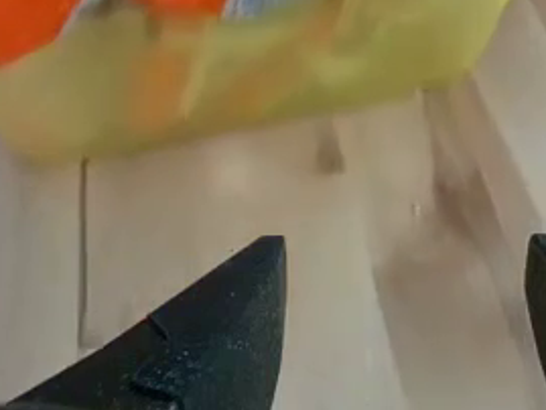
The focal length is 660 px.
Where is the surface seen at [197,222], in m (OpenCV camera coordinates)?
(-0.023, 0.005, 0.215)

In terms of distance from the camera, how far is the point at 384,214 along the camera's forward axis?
20.9 centimetres

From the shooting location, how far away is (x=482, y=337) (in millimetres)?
186

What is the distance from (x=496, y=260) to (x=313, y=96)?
0.080 m

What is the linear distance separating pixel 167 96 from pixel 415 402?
0.377ft

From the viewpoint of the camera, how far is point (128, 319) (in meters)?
0.201

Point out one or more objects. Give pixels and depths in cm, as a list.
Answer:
- yellow tray (303, 53): 20.0 cm

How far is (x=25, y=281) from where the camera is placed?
0.211m

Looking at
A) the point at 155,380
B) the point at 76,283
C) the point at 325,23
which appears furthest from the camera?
the point at 76,283

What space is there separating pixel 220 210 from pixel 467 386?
0.304 feet

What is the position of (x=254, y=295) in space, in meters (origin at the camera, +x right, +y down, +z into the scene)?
(-0.002, 0.011, 0.085)

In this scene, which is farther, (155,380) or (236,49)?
(236,49)

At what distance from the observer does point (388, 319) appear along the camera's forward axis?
19.2 cm

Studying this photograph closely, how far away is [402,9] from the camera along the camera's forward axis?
0.612ft

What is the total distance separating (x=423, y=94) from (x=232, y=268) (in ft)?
0.513

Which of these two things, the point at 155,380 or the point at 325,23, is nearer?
the point at 155,380

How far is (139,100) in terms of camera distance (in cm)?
20.6

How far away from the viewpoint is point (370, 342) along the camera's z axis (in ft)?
0.622
